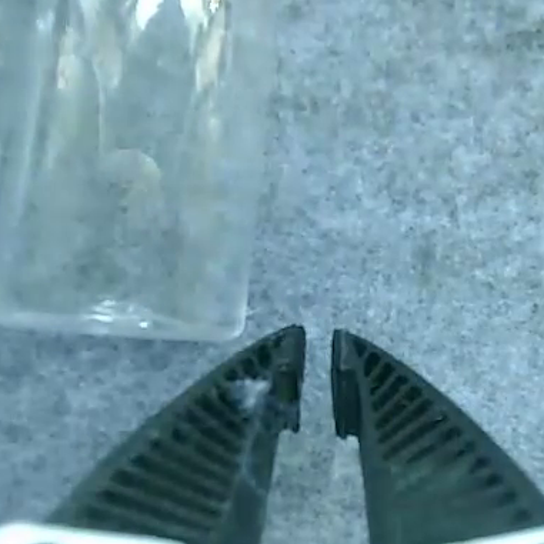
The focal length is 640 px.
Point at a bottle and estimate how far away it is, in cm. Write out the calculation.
Pixel: (126, 222)
Opposite edges: (30, 92), (261, 119)
Apparent span = √((261 - 30)² + (119 - 92)²) = 233 px
Physical span ≈ 4.8 cm
Distance = focal length · physical span / apparent span = 640 · 4.8 / 233 = 13.2 cm
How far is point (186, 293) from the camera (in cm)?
13.2
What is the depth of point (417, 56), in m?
0.142
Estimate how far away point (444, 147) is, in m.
0.140
